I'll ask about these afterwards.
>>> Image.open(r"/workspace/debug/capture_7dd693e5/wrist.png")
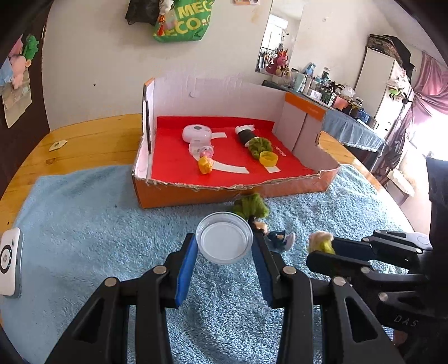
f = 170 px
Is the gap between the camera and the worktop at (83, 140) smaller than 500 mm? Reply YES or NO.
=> YES.
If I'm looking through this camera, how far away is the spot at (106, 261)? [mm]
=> 124 mm.
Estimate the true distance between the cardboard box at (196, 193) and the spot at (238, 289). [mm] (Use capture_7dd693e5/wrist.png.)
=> 97 mm.
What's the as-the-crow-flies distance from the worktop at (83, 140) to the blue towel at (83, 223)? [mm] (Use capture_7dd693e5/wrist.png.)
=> 245 mm.
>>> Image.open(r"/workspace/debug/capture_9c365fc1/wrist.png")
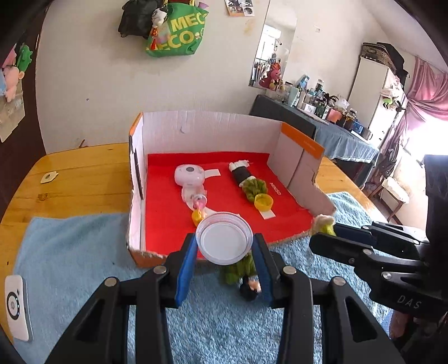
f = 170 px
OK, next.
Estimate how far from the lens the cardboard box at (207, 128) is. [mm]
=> 298 mm.
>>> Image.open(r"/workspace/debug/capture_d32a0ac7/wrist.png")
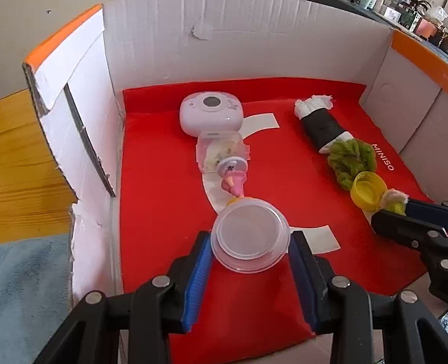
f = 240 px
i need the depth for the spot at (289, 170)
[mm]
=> 175 mm.
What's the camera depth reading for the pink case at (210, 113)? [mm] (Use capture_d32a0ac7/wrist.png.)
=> 172 mm.
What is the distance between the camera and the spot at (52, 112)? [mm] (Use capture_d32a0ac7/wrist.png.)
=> 76 mm.
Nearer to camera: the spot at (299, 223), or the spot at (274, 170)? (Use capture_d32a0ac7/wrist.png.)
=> The spot at (299, 223).
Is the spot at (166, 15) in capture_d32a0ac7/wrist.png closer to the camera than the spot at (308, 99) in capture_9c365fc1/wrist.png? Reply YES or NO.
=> YES.
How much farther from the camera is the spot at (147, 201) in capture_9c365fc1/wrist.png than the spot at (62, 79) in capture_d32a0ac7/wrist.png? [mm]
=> 164 mm.
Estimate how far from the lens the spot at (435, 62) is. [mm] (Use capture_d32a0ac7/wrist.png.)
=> 126 mm.
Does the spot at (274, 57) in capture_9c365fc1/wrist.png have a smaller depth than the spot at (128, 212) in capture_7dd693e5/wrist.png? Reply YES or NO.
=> NO.
